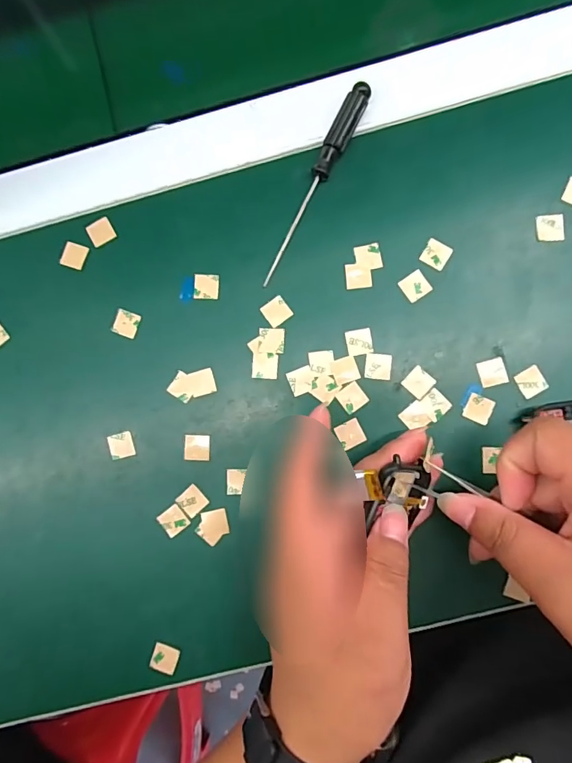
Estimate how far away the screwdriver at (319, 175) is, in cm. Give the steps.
Opposite edges: (365, 81), (263, 286)
True span across the line of sight ≈ 13.9 cm
Span in the image = √((365 − 263)² + (286 − 81)²) = 229 px
Focal length ≈ 460 px
Distance = focal length × true span / span in the image = 460 × 13.9 / 229 = 27.9 cm
